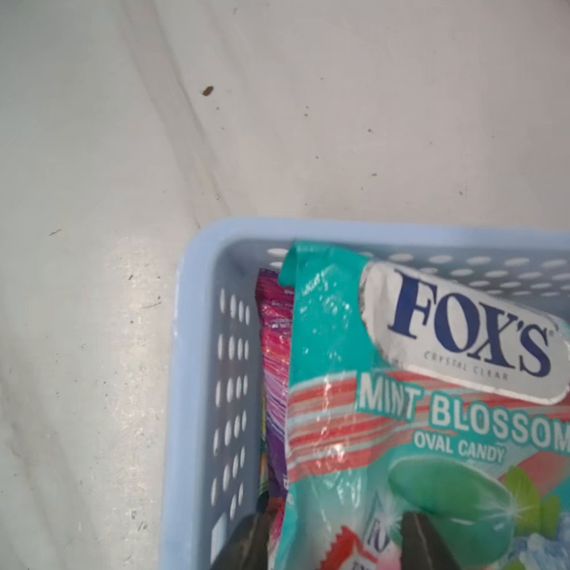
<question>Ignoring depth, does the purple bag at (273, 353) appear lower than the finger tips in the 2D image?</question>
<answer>no</answer>
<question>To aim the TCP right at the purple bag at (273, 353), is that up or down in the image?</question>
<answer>up</answer>
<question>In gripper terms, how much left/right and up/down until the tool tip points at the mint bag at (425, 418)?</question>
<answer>right: 0.029 m and up: 0.002 m</answer>
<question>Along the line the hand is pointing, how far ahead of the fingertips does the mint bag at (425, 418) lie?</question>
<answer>~0.038 m</answer>
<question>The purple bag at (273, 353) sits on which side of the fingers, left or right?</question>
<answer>left</answer>
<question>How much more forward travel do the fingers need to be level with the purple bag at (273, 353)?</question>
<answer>~0.063 m</answer>
